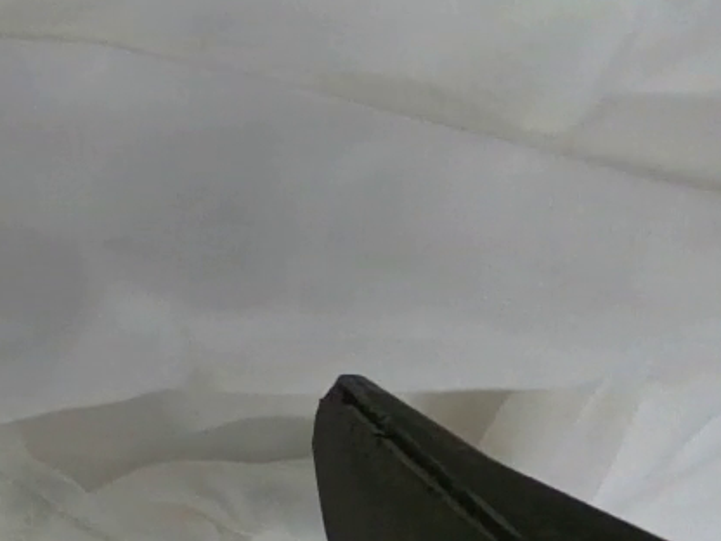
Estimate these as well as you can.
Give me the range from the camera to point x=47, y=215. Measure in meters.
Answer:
Depth: 0.177 meters.
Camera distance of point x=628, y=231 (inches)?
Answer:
I'd say 8.8 inches.
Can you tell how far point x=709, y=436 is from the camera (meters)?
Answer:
It's 0.273 meters away.
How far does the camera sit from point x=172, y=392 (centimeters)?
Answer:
Close to 20.4 centimeters.
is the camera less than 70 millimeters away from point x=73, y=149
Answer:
nope
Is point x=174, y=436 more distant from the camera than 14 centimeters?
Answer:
yep
